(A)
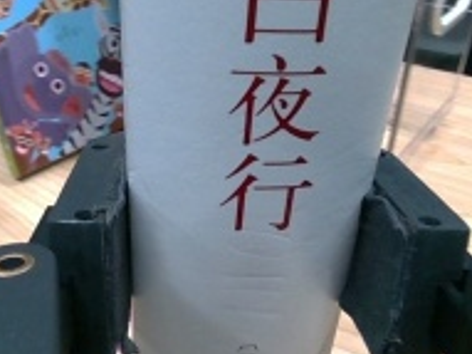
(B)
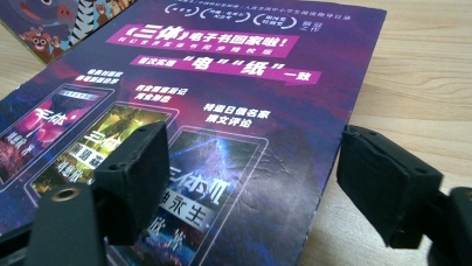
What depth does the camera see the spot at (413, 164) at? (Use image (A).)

37.6 cm

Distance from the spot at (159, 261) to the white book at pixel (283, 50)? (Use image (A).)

3.9 cm

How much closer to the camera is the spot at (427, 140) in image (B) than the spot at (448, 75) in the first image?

22.6 cm

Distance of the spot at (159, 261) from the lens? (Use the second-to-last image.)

8.5 cm

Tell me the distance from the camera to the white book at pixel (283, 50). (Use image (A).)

6.7 cm

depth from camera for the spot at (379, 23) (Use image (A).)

6.9 cm

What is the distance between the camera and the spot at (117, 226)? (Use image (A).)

8.0 cm

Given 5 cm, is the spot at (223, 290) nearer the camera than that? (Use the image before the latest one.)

No

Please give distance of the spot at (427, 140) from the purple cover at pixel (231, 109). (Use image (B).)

12.0 cm

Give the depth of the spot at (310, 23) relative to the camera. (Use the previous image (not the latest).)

6.6 cm

